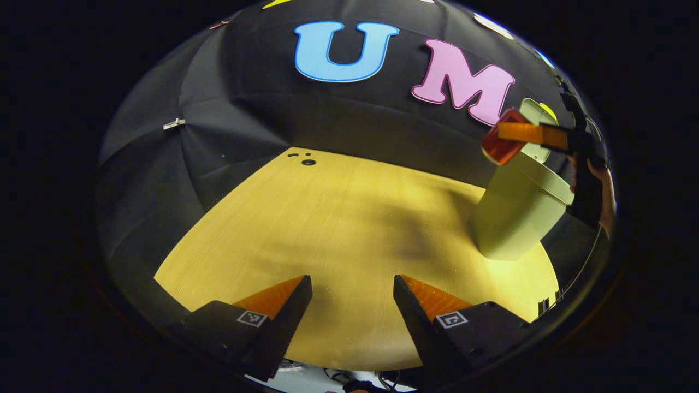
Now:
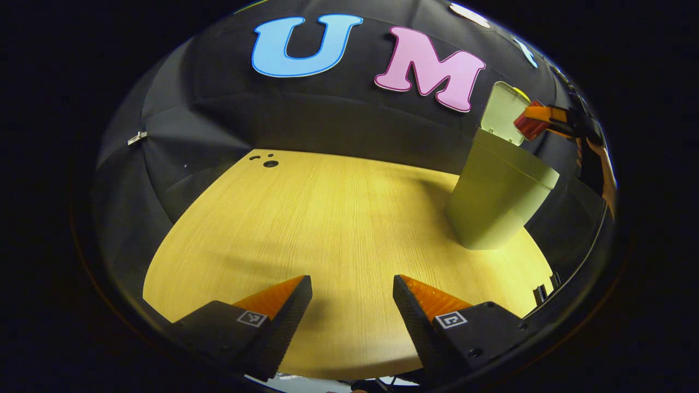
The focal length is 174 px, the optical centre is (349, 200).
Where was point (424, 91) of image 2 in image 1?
[457, 105]
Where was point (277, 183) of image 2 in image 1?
[313, 181]
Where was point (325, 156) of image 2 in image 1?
[360, 160]
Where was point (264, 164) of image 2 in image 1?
[302, 161]
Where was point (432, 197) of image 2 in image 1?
[459, 208]
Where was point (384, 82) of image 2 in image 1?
[420, 94]
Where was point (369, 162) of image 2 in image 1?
[402, 170]
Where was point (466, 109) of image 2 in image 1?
[495, 123]
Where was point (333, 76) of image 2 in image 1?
[373, 84]
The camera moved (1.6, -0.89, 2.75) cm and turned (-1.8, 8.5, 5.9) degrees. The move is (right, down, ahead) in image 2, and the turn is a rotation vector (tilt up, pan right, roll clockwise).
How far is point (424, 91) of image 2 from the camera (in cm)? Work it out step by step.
Same point in image 1: (457, 105)
Lens distortion: too large to triangulate
Depth by eye ≈ 41.3 cm
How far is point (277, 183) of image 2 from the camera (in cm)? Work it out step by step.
Same point in image 1: (313, 181)
Lens distortion: small
Corrected for the turn = (313, 181) rotated by (1.8, -8.5, -5.9) degrees = (283, 180)
Parallax in x = 283 − 277 = 6 px, too small to triangulate
Depth by eye ≈ 45.0 cm
